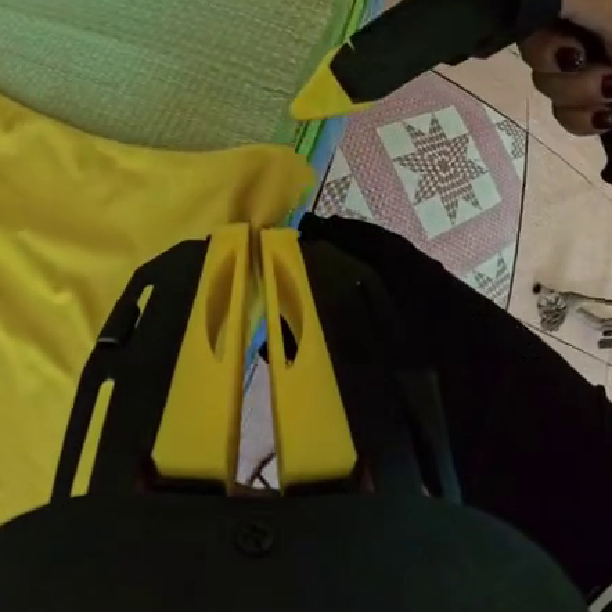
Does point x=342, y=428 lie beyond 5 cm of the camera?
Yes.

For this image, determine the depth of point x=119, y=67. In cm, please.
35.5 cm.

Distance from camera to point x=323, y=21 minus distance to point x=96, y=63: what is it? In cm, please.
7.8 cm.

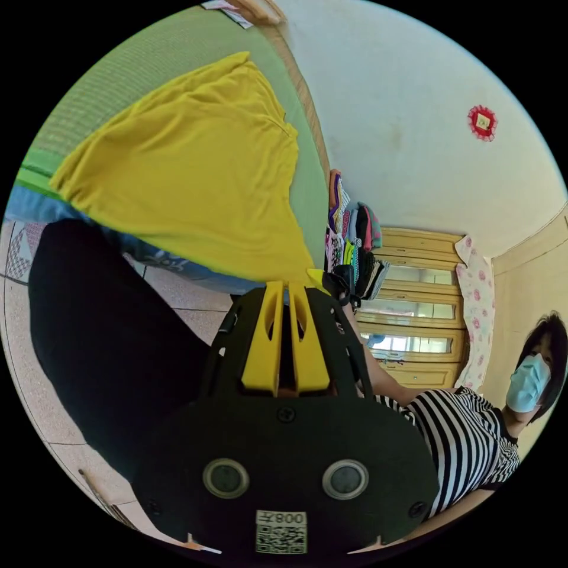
Does point x=414, y=285 lie beyond 98 cm of the camera?
Yes.

For this image, determine the depth of point x=334, y=208. In cm, please.
113.3 cm.

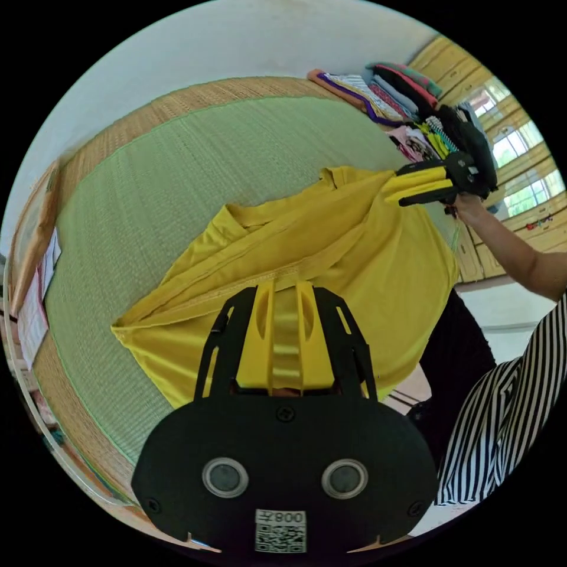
Does point x=212, y=254 lie beyond 50 cm of the camera?
No.

For this image, determine the depth of point x=256, y=162. In cm, please.
26.7 cm.

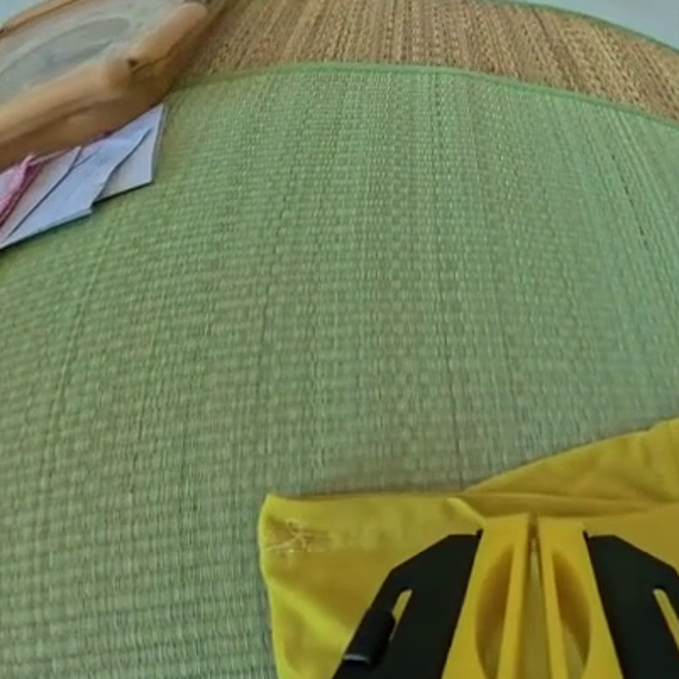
Does point x=236, y=458 lie beyond 50 cm of the camera?
No.

For this image, determine the depth of point x=388, y=429. In cm, please.
24.0 cm.

